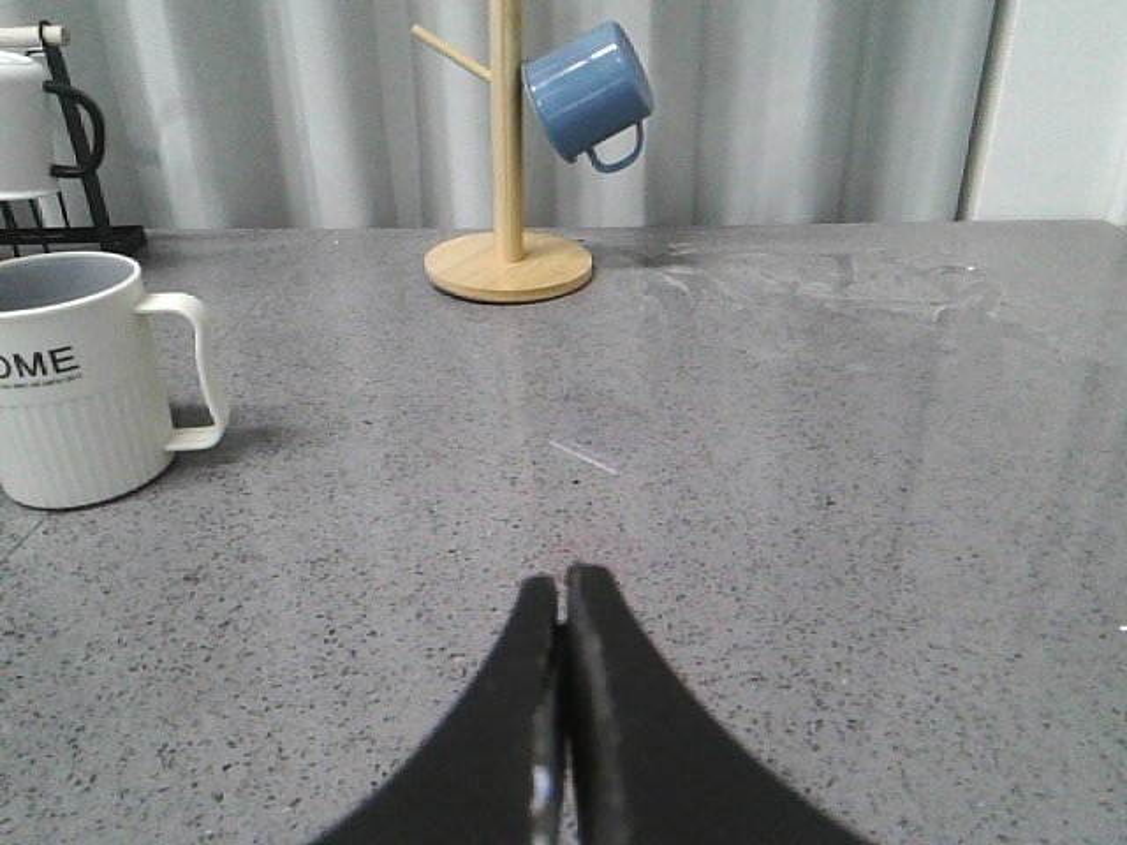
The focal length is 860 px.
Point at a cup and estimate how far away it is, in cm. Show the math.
Pixel: (80, 404)
Edge pixels: (114, 254), (114, 499)
Span in the image = 499 - 254 = 245 px
True span ≈ 11.2 cm
Distance = focal length · true span / span in the image = 860 · 11.2 / 245 = 39.3 cm
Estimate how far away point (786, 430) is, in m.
0.447
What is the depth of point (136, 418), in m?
0.394
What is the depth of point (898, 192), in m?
0.783
